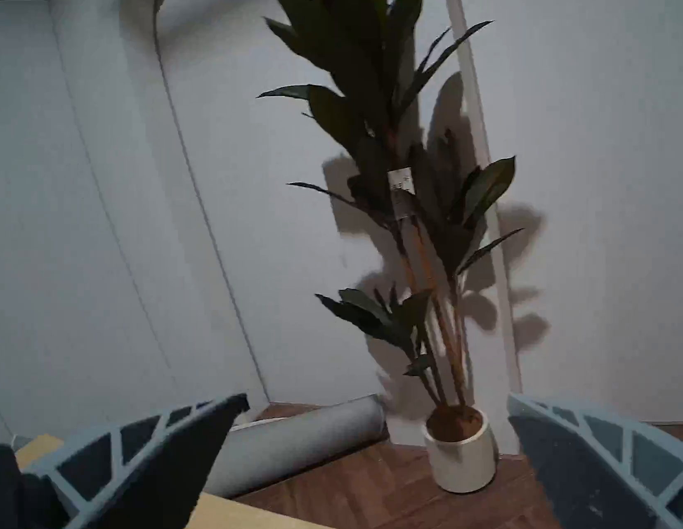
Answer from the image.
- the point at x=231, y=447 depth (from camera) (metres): 1.4
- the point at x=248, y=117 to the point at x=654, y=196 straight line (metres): 1.5
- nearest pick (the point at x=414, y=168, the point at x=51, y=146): point at x=414, y=168
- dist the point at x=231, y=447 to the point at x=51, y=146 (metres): 1.5
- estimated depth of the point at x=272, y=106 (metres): 1.6
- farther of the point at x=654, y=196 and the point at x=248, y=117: point at x=248, y=117
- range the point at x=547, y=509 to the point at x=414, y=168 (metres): 1.1
